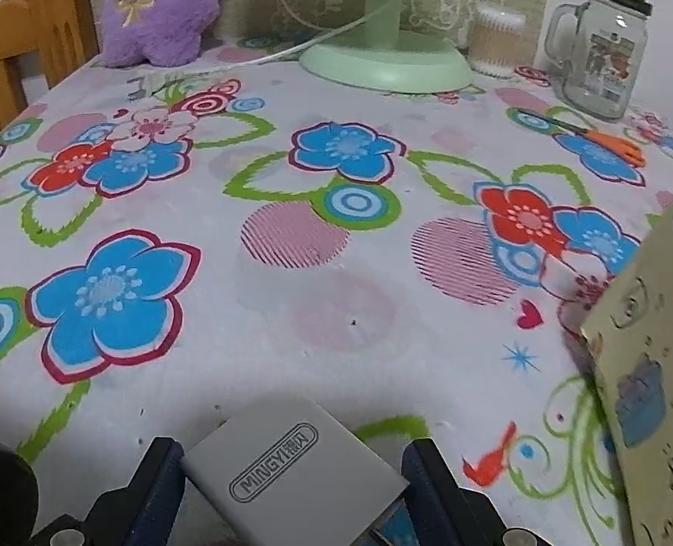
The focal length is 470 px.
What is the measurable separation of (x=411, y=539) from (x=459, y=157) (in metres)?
0.25

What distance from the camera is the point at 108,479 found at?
0.14m

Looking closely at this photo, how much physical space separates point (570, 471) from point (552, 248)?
0.13 meters

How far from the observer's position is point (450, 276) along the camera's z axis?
221mm

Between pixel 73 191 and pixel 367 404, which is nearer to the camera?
pixel 367 404

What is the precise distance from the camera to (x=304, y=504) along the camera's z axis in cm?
9.8

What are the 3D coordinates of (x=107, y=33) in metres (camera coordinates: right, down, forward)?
(-0.237, -0.268, 0.419)

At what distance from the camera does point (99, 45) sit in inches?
20.48

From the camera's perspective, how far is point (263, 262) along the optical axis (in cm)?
21.9

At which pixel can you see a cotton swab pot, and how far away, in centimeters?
[495,34], 43.7 centimeters

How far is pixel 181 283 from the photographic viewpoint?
0.21m

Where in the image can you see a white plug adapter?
(289, 479)

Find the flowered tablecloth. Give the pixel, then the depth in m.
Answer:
(297, 264), 0.220 m

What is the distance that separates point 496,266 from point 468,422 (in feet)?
0.30

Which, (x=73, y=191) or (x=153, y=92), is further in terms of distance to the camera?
(x=153, y=92)

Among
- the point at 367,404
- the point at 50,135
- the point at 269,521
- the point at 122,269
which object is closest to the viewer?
the point at 269,521

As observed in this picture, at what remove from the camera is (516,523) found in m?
0.14

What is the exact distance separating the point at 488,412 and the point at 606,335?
2.31 inches

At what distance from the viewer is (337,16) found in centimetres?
50.9

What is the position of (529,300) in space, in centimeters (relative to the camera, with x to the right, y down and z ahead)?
(9.3, 1.1, 21.4)
